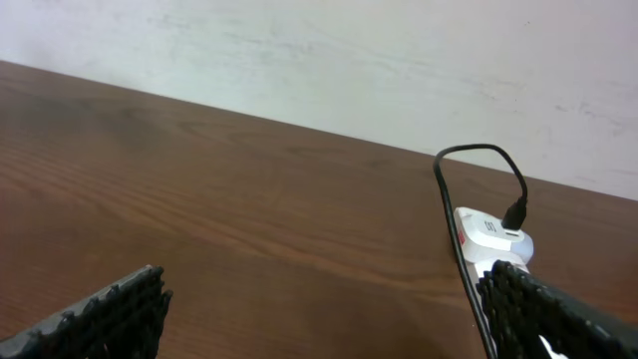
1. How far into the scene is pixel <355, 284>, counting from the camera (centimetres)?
31.1 centimetres
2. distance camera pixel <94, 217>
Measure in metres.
0.340 metres
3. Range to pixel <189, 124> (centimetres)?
56.4 centimetres
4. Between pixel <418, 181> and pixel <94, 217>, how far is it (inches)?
16.6 inches
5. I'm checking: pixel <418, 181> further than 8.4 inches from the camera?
yep
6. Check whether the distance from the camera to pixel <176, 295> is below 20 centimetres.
nope
